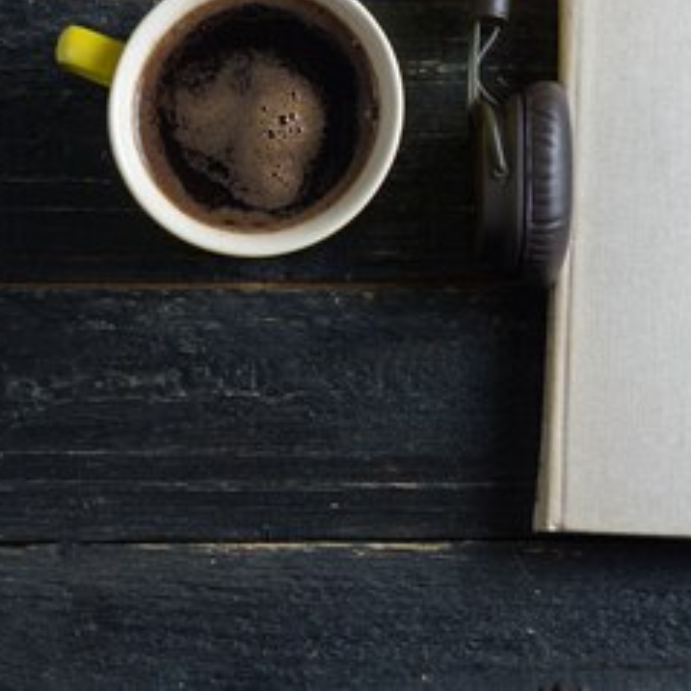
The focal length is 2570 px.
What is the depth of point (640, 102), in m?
0.906
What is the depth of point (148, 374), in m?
0.920
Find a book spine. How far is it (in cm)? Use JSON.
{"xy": [562, 290], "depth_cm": 90.5}
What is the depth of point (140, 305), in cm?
92.1
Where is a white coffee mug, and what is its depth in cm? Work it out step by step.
Pixel: (148, 44)
Edge pixels: (56, 56), (397, 143)
Size in pixels = √((397 − 56)² + (143 − 56)²) = 352 px
Actual size ≈ 11.8 cm
Distance from the camera = focal length × actual size / size in pixels = 2570 × 11.8 / 352 = 86.2 cm
